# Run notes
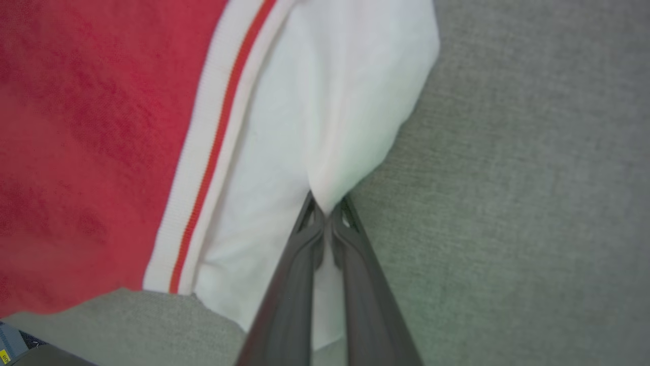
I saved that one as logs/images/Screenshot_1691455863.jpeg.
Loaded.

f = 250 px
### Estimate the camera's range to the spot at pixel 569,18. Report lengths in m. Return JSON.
{"answer_m": 0.085}

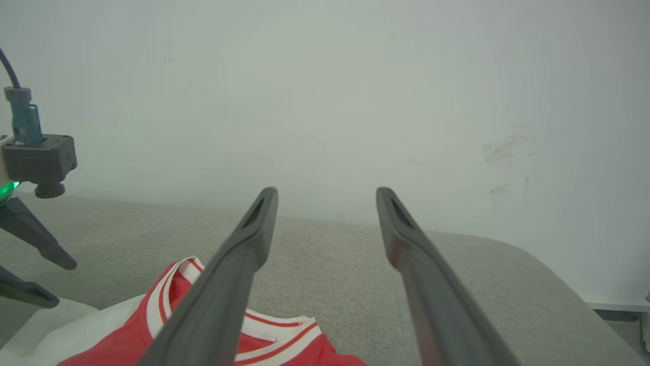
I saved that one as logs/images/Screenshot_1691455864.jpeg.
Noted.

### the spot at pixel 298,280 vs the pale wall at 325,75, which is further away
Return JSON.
{"answer": "pale wall at 325,75"}

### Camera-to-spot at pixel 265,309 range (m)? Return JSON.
{"answer_m": 0.245}

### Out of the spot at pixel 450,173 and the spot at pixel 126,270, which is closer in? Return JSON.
{"answer": "spot at pixel 126,270"}

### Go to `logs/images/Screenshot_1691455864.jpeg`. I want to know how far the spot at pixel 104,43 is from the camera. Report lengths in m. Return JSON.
{"answer_m": 0.528}

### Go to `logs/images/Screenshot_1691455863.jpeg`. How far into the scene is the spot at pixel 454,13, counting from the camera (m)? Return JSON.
{"answer_m": 0.089}

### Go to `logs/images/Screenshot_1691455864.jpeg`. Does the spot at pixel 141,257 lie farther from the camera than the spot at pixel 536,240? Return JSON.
{"answer": false}

